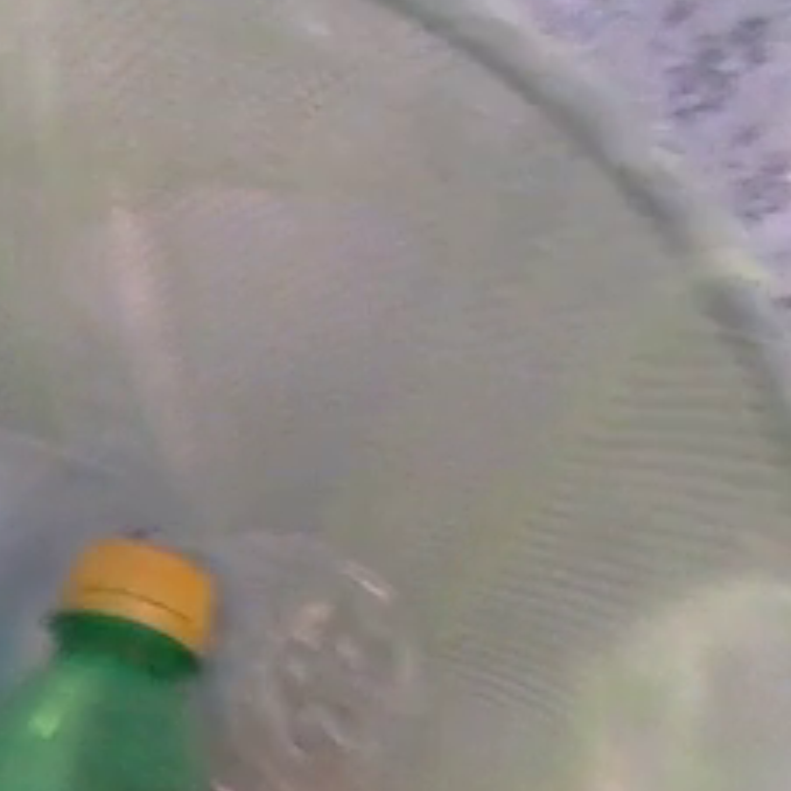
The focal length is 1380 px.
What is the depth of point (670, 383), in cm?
20.2
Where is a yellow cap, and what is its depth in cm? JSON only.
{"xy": [141, 596], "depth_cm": 26.3}
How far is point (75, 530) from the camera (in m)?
0.302
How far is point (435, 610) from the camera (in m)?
0.294
